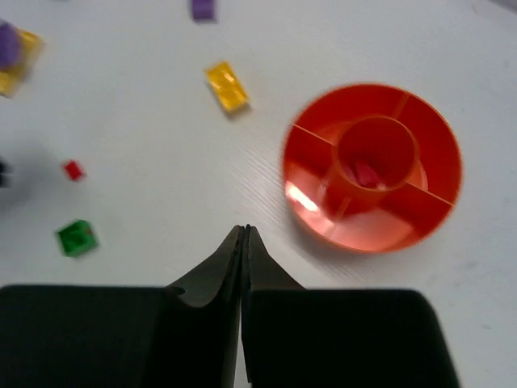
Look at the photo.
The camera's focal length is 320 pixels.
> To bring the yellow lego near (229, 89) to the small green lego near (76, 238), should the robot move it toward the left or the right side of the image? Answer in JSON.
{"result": "left"}
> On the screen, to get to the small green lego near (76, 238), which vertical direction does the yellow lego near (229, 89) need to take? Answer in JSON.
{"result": "down"}
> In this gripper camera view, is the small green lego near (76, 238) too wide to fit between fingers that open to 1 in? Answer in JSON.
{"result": true}
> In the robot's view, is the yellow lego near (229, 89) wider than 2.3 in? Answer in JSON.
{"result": false}
